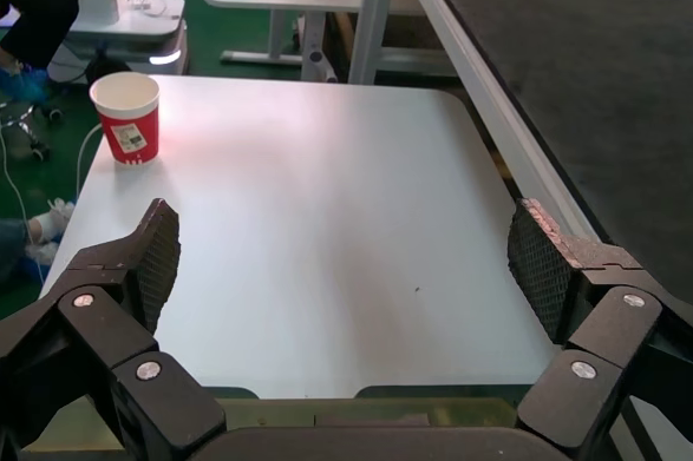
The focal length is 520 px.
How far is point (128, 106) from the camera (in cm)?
64.4
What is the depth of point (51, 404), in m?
0.10
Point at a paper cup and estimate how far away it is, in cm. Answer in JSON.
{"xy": [125, 90], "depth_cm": 65.9}
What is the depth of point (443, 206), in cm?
66.3
